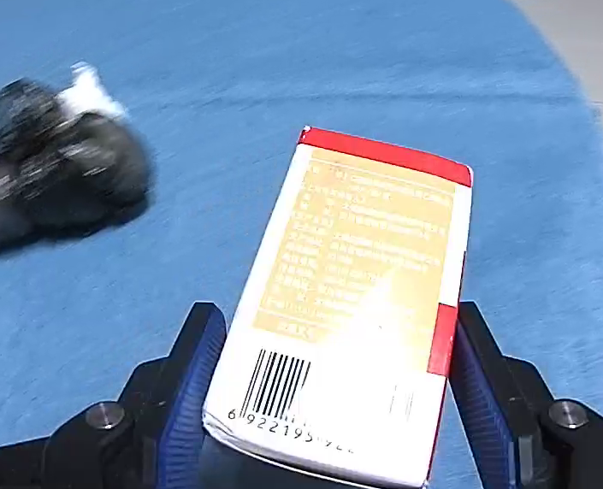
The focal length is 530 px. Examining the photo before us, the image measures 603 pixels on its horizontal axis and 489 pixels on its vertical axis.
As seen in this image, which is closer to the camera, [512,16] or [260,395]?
[260,395]

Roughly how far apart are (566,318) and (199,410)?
0.19 m

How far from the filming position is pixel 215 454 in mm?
207

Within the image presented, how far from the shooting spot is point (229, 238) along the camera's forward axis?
267 millimetres

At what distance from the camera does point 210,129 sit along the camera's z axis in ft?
1.03

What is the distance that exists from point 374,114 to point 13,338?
243 millimetres

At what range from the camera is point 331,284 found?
112mm

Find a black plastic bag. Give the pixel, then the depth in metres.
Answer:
[46,167], 0.242 metres

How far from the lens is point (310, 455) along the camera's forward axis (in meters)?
0.10

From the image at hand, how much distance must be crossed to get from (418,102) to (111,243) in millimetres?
200

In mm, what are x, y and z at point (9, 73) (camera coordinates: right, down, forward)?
(-249, -136, 377)

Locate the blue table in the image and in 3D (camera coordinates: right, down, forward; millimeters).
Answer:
(246, 40), at (-42, -149, 364)

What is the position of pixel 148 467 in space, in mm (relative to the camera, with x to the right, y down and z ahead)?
(-24, 36, 76)

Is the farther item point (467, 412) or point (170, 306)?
point (170, 306)

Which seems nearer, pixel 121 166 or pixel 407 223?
pixel 407 223

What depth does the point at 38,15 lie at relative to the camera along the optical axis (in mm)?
431

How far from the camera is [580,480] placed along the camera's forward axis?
63 millimetres

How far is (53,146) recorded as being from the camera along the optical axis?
0.24 meters
